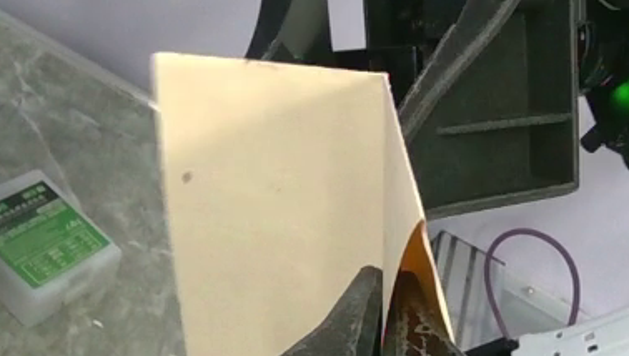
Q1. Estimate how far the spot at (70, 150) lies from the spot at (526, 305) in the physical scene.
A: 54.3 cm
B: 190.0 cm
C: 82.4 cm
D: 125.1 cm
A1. A

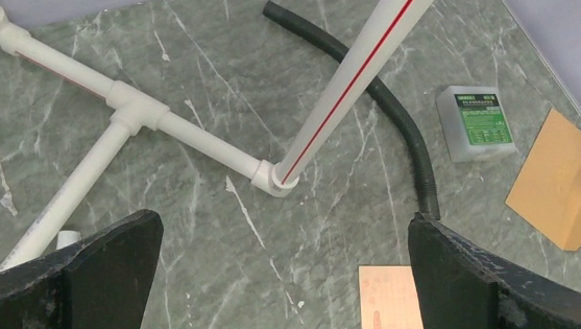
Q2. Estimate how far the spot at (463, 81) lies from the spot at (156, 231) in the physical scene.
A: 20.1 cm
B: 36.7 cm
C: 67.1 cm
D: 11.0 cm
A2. C

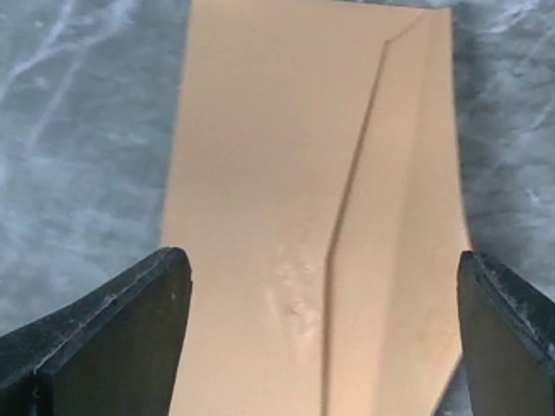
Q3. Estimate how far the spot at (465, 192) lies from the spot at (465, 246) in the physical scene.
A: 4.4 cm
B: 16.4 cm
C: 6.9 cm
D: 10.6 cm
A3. A

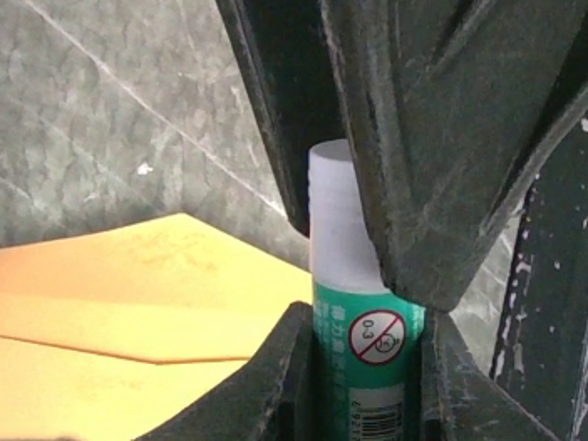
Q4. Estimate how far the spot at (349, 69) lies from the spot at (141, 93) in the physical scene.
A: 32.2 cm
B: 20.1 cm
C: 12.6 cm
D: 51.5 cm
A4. A

